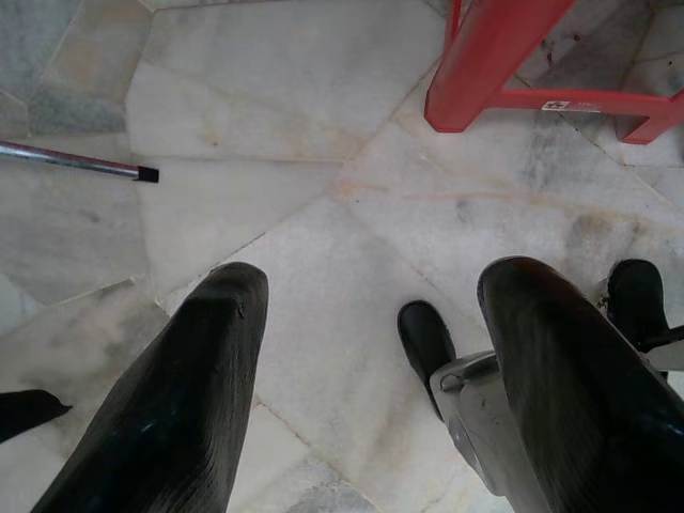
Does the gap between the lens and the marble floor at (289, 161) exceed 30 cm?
Yes
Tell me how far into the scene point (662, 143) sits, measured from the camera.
Around 64.6 cm
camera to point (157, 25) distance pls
Around 68.7 cm
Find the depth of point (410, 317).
Around 64.3 cm
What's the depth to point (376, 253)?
Around 66.7 cm
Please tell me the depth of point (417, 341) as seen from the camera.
Around 62.5 cm
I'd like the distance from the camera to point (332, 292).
Around 67.0 cm
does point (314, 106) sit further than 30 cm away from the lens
Yes
